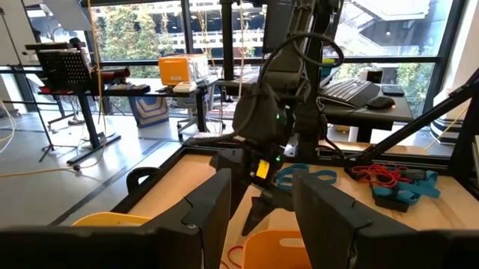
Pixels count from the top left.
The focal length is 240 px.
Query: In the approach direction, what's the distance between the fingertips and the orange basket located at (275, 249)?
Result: 16.4cm.
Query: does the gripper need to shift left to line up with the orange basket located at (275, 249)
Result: No.
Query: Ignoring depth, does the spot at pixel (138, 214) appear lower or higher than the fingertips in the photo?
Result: Lower.
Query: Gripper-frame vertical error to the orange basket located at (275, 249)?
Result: Down by 20.5cm.
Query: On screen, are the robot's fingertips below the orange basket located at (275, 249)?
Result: No.
